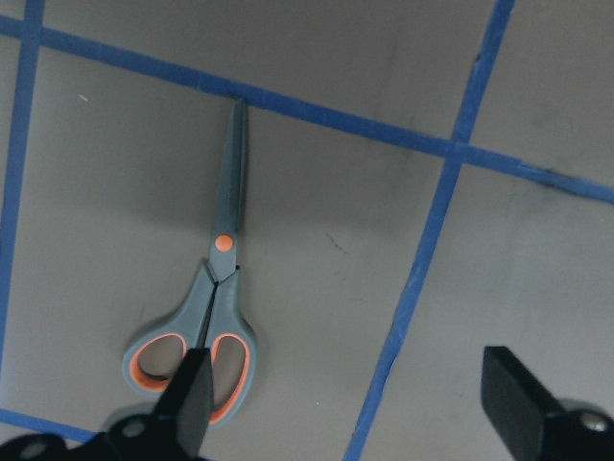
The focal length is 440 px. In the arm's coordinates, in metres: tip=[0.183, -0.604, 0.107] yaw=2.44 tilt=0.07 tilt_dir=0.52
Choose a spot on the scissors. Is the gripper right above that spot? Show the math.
Scissors: at (207, 317)
Going straight down, the gripper lands at: (334, 293)
Gap right in the image ~ -0.077 m
Gap up in the image ~ -0.013 m
Image right, in the arm's axes = (cos(yaw), sin(yaw)) = (cos(2.44), sin(2.44)) = (-0.764, 0.645)
Image up, in the arm's axes = (-sin(yaw), cos(yaw)) = (-0.645, -0.764)
Move = gap right * image right + gap up * image up = -0.077 * (-0.764, 0.645) + (-0.013) * (-0.645, -0.764) = (0.067, -0.040) m
Goal = tip + move = (0.183, -0.604) + (0.067, -0.040) = (0.250, -0.644) m
Length of the move = sqrt(0.067**2 + (-0.040)**2) = 0.078 m
Lined up (within 0.02 m)? 0.078 >= 0.02, so no
